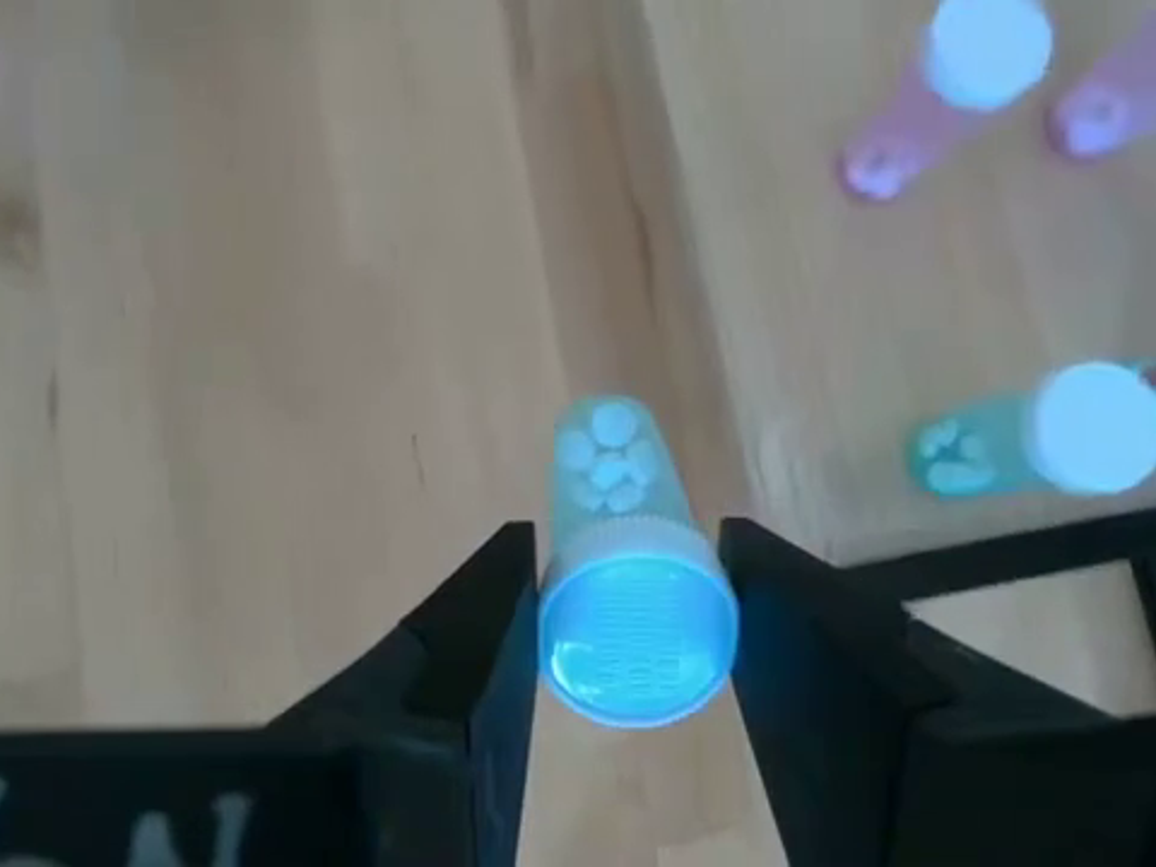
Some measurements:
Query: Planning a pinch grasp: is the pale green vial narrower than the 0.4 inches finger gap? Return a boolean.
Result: false
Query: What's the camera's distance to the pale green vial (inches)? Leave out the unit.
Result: 3.7
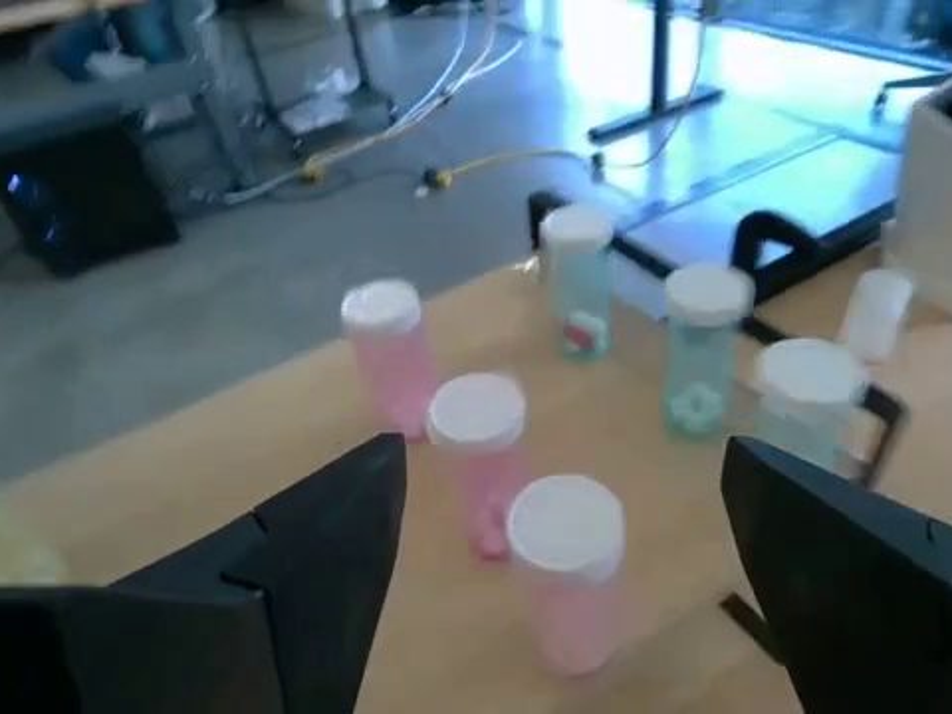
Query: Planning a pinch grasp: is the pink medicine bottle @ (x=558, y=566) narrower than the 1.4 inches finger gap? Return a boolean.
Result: true
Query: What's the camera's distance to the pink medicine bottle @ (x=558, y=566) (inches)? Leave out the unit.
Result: 5.5
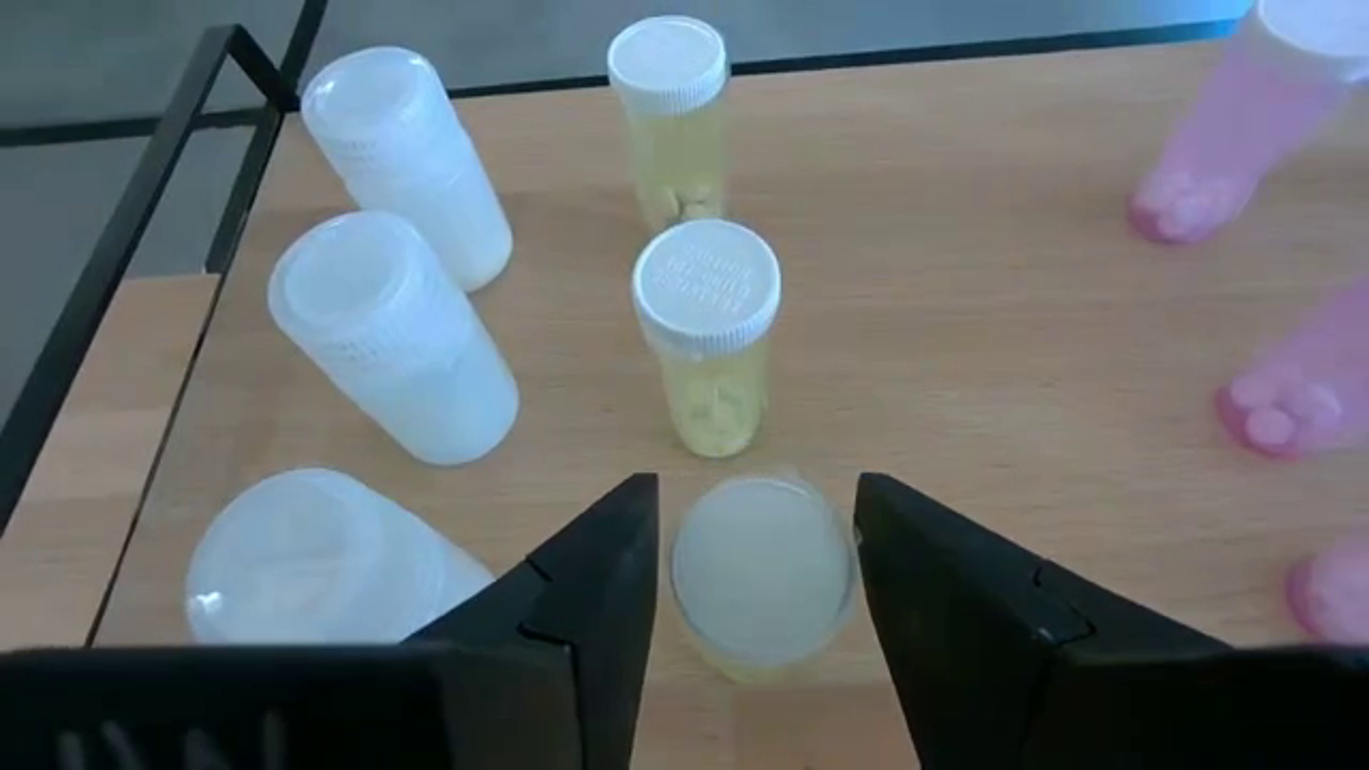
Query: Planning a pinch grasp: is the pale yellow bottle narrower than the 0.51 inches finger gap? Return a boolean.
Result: false
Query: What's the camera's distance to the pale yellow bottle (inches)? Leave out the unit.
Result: 3.8
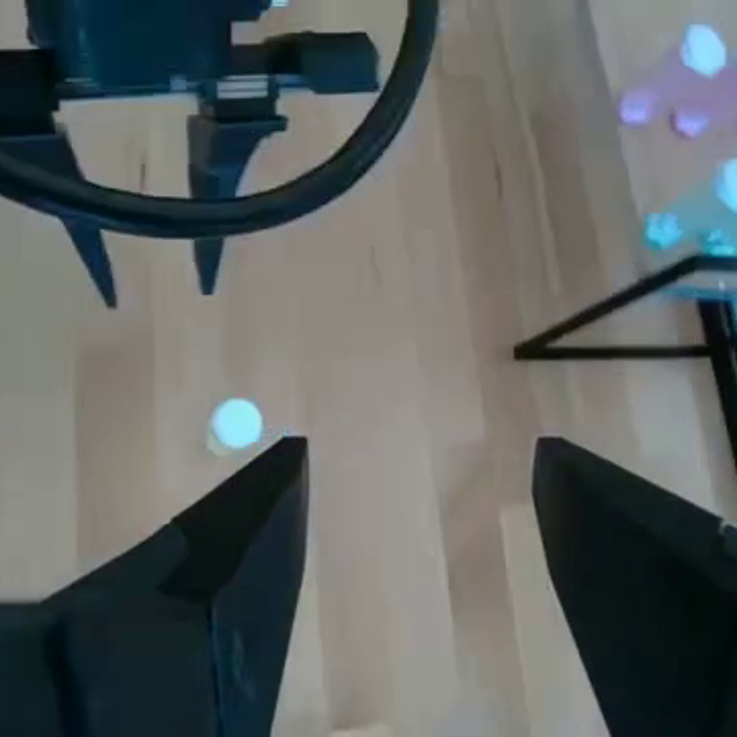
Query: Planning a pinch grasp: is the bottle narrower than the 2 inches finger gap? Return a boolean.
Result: true
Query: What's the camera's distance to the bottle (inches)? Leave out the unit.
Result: 14.6
